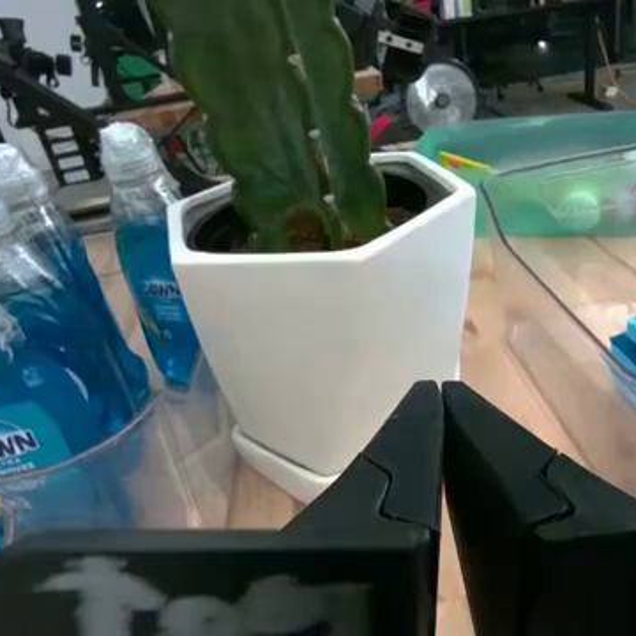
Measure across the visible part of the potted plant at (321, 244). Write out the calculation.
Real size ≈ 12.2 cm
Endpoints: (172, 253), (472, 236)
Size in pixels = √((472 - 172)² + (253 - 236)²) = 300 px
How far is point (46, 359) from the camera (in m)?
0.251
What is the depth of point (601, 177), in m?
0.487
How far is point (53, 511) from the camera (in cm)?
25.1
